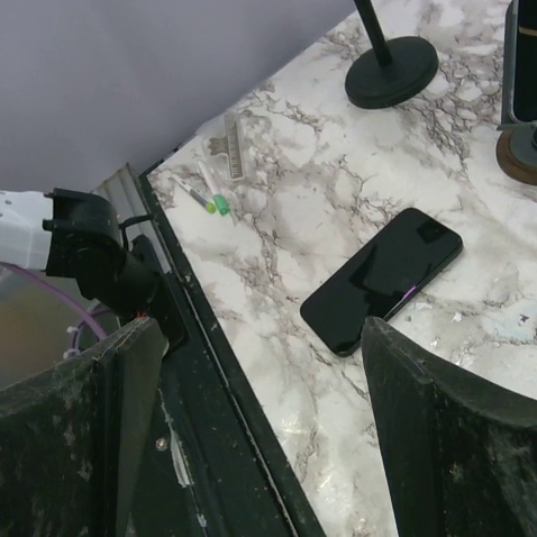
> To slide the black phone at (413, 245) to the nearest side edge of the photo, which way should it move, right or left?
right
> Measuring sideways from the black phone, which edge of the frame, left or right, could a ruler reach in the shortest distance?
right
